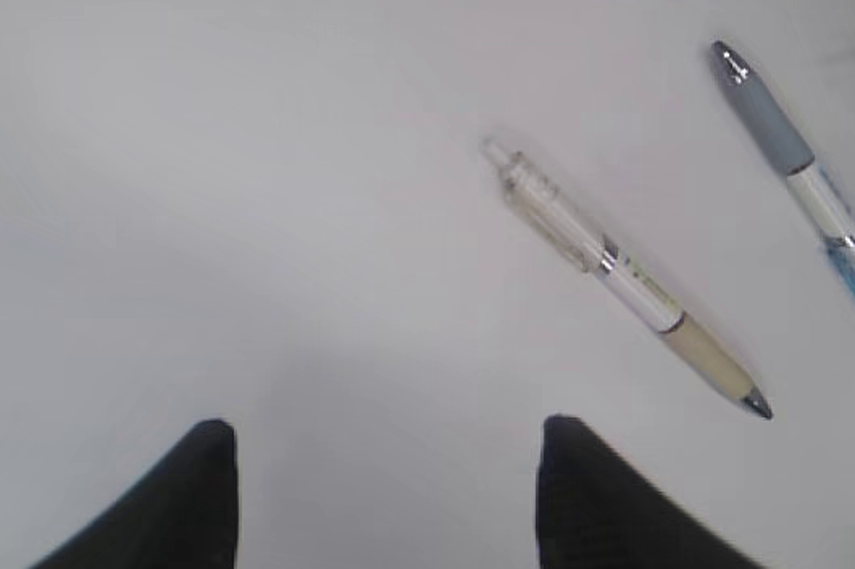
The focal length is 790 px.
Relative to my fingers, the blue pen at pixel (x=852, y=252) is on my right.
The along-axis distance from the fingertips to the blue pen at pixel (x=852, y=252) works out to 7.2 inches.
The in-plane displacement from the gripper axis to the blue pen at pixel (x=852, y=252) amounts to 6.9 inches right and 1.2 inches down.
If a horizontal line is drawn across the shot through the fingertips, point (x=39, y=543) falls below it.
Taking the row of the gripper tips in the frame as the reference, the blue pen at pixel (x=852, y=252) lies above it.
